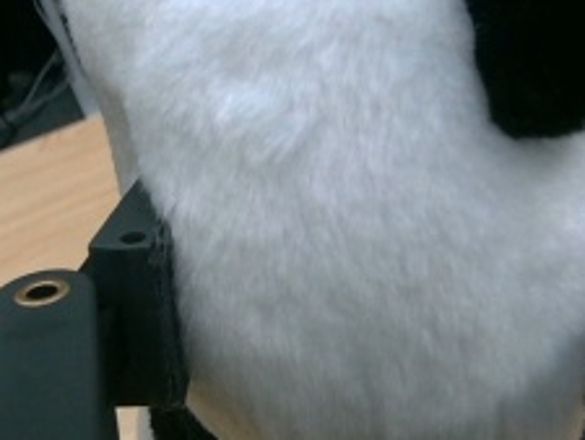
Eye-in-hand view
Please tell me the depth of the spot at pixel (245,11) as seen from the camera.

7.3 cm

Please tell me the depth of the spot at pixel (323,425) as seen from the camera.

7.3 cm

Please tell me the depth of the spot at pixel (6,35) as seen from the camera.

190.9 cm

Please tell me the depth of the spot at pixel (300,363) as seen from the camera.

7.3 cm

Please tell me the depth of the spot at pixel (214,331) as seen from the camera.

7.7 cm

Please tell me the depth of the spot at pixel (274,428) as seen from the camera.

7.6 cm

